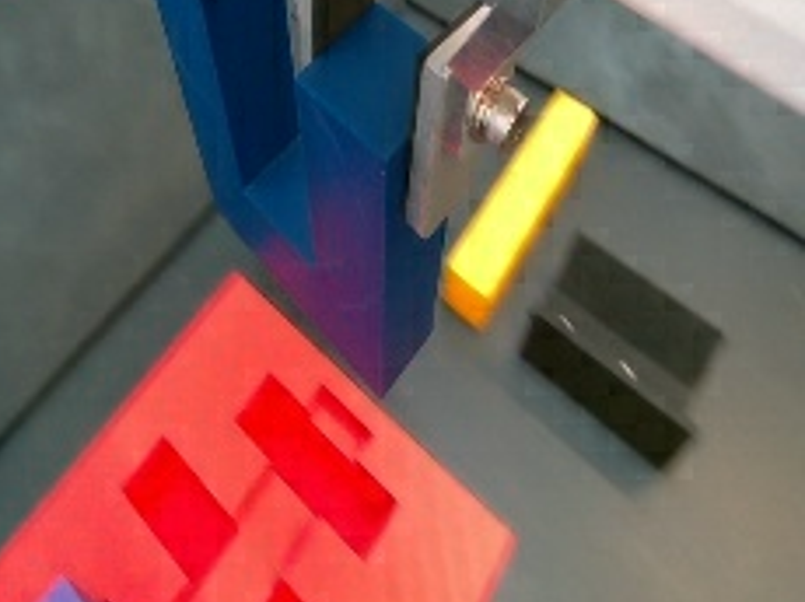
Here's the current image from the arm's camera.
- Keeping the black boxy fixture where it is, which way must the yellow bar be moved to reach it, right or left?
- right
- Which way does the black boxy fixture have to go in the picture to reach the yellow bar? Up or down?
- up
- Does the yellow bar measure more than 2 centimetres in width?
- yes
